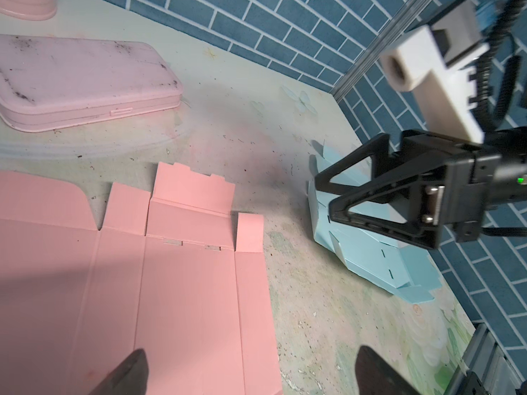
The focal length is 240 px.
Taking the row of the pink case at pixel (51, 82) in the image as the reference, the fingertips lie below it.
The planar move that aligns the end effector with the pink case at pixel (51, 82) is 0.190 m left and 0.096 m up.
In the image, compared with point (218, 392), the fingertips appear higher.
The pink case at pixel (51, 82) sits 0.233 m from the camera.
